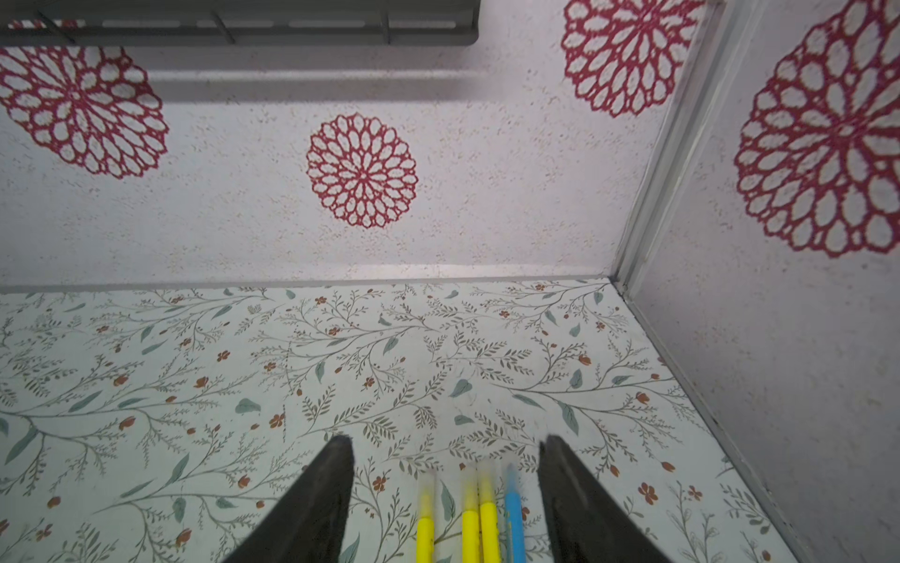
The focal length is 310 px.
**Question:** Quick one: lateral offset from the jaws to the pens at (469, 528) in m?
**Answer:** right 0.02

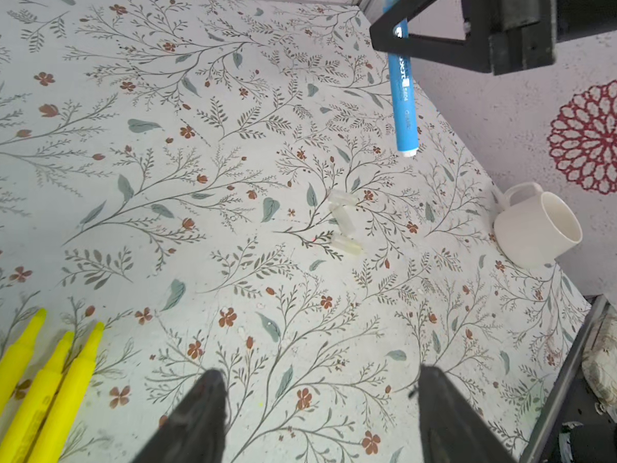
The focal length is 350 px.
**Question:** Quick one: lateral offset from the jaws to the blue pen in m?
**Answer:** right 0.05

